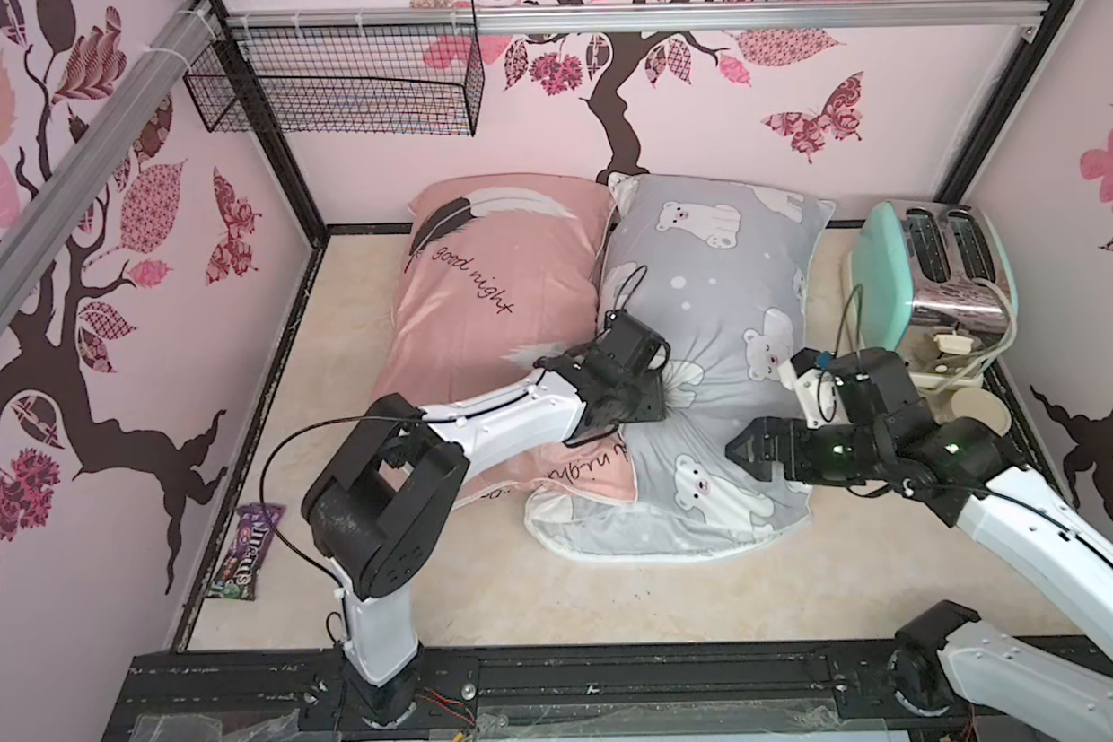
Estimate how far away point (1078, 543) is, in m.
0.477
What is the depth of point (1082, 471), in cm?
91.8
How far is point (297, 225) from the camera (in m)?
1.217
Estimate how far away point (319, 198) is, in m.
1.230
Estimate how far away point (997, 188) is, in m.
1.132
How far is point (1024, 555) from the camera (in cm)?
49.4
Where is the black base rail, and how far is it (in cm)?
(470, 692), 74.3 cm
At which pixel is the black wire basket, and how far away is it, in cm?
(396, 82), 81.9 cm
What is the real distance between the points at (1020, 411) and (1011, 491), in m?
0.638
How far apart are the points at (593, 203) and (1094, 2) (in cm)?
78.0
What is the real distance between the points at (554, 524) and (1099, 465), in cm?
75.0
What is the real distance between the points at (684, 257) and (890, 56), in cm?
47.0
